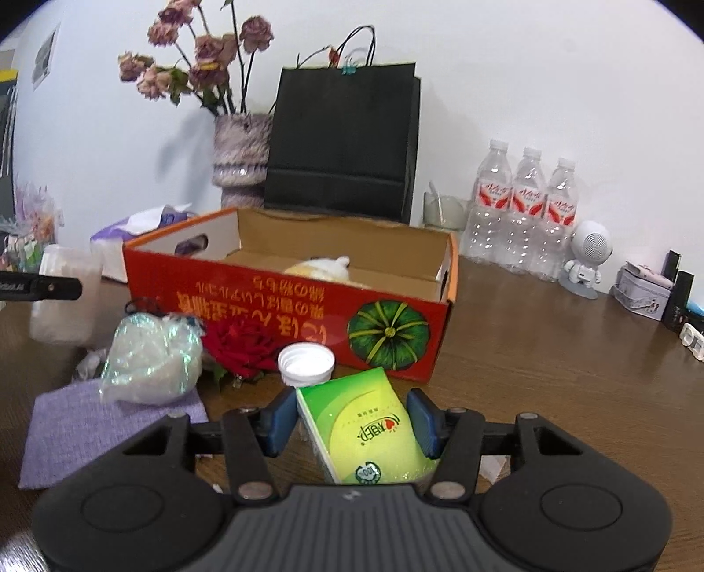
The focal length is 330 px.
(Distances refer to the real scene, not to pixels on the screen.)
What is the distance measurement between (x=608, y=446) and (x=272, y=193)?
0.61 m

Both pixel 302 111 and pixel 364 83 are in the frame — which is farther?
pixel 302 111

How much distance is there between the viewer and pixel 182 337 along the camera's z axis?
0.18m

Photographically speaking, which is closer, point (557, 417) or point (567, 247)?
point (557, 417)

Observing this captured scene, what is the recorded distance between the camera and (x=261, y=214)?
18.43 inches

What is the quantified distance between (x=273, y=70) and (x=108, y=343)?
645 millimetres

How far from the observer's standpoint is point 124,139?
2.498 feet

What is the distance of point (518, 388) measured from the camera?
24.9 cm

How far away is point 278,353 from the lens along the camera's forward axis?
25.5 centimetres

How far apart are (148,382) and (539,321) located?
412mm

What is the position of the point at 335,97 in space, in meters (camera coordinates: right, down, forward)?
(-0.029, -0.371, 0.460)

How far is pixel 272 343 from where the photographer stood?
0.831 feet

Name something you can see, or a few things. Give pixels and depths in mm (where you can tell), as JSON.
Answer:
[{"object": "white cap", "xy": [307, 363], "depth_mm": 233}, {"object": "plush toy", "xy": [326, 269]}, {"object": "iridescent bag", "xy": [150, 361], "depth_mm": 161}, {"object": "tin", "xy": [643, 291]}, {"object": "orange-red cardboard box", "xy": [264, 299], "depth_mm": 251}, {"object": "green tissue pack", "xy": [370, 431], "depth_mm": 120}]

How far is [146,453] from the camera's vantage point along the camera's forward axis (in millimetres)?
69

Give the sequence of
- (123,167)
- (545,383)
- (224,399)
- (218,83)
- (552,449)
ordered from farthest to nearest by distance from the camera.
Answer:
(123,167) → (218,83) → (545,383) → (224,399) → (552,449)

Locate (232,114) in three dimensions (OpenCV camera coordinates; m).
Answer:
(-0.227, -0.383, 0.502)

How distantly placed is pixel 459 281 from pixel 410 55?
0.45 m

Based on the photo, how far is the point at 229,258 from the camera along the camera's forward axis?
463mm
